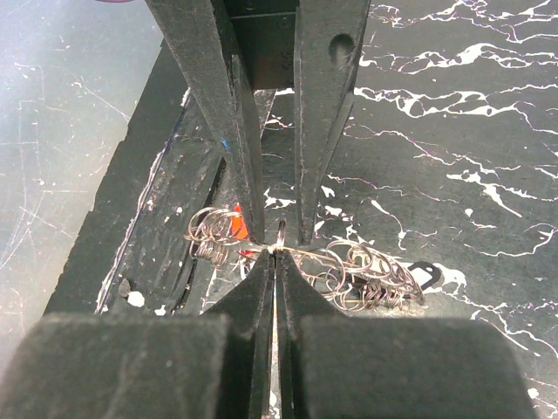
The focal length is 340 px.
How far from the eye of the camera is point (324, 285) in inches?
10.87

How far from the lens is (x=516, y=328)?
0.826ft

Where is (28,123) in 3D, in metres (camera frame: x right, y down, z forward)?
(-0.296, -0.105, 0.398)

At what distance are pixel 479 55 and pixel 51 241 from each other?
0.459 meters

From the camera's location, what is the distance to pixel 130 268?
1.061 ft

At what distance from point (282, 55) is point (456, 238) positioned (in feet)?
0.701

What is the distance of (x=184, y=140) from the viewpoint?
1.162ft

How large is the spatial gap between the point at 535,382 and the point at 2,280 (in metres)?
0.476

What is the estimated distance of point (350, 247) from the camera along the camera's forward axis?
0.287 metres

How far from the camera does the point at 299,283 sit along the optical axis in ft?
0.340

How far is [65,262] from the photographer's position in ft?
1.096

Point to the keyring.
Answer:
(353,266)

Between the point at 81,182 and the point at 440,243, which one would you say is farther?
the point at 81,182

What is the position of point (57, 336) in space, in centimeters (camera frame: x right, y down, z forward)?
(-2.1, 1.2, 3.2)

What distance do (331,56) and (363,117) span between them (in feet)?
0.756

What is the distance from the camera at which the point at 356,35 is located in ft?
0.333

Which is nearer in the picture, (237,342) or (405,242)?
(237,342)

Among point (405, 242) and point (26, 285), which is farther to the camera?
point (26, 285)
